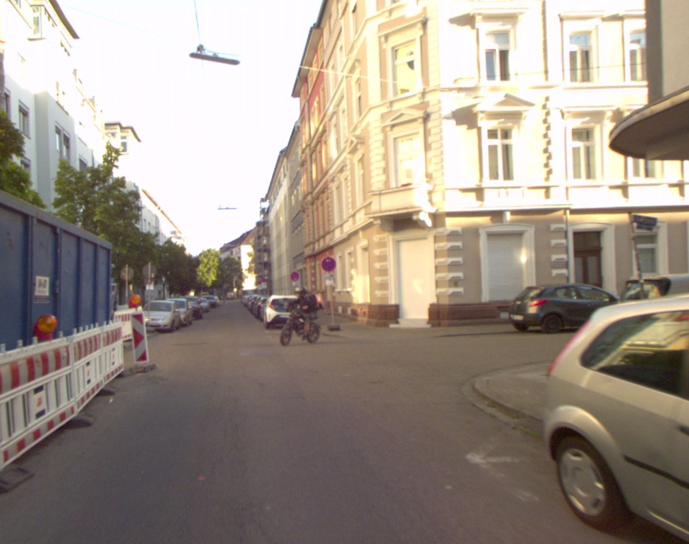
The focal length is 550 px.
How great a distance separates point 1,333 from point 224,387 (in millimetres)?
4848

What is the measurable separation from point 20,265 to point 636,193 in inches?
867

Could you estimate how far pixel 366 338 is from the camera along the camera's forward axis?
1895 centimetres

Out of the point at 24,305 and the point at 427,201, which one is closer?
the point at 24,305

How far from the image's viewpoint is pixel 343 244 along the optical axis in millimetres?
29730

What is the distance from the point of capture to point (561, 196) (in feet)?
70.5

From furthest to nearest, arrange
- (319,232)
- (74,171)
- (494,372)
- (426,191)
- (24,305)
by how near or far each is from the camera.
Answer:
(319,232) → (74,171) → (426,191) → (494,372) → (24,305)

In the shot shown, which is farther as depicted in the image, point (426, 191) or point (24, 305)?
point (426, 191)

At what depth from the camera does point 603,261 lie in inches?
874

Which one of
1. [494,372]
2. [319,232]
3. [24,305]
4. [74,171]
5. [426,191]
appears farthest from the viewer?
[319,232]

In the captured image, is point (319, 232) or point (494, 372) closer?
point (494, 372)

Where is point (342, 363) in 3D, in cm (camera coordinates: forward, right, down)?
(1203, -13, 199)

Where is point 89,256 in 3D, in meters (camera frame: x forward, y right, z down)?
(7.90, -3.94, -0.25)

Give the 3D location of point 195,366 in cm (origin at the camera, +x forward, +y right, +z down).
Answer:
(1230, -352, 219)

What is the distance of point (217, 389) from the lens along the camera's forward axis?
9.14 meters

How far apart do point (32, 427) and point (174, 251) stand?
4817cm

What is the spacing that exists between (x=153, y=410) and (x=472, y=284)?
15041 millimetres

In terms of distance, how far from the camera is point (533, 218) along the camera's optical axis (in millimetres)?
21335

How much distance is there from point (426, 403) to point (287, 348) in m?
7.92

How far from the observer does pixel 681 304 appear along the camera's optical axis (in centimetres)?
1140

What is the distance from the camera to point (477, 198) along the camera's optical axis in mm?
20853

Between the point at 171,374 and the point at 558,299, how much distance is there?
38.6 ft

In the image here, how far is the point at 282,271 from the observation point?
66099 millimetres
